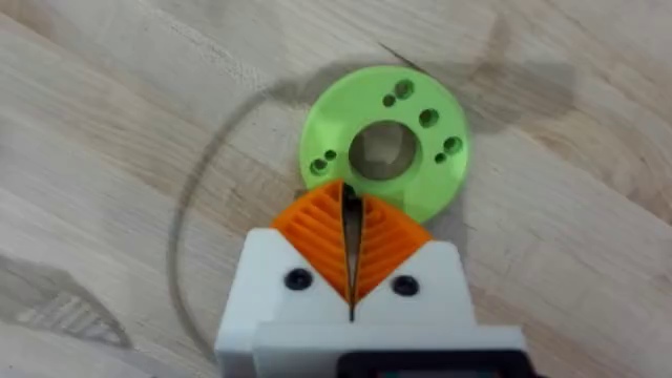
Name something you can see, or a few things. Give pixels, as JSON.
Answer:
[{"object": "lime ring", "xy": [385, 145]}]

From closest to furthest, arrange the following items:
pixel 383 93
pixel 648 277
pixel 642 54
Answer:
pixel 383 93
pixel 642 54
pixel 648 277

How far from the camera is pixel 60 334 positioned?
24.3 cm

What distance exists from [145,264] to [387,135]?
0.165 m

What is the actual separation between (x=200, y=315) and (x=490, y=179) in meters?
0.195

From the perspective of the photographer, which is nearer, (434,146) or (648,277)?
(434,146)

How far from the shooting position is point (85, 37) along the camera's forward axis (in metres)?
0.209

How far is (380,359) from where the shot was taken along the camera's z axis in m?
0.096

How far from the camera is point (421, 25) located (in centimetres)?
20.6

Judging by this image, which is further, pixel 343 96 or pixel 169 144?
pixel 169 144

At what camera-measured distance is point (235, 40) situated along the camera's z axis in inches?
8.22

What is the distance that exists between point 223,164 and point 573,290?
224mm

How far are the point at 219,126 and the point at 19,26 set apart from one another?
0.119 meters

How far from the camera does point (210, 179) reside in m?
0.223

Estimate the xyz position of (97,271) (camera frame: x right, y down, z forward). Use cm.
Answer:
(-14.9, 5.4, 23.5)

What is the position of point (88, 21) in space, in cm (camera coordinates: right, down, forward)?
(-13.6, -8.8, 20.8)

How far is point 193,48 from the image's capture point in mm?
210

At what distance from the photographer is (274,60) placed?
0.211 meters
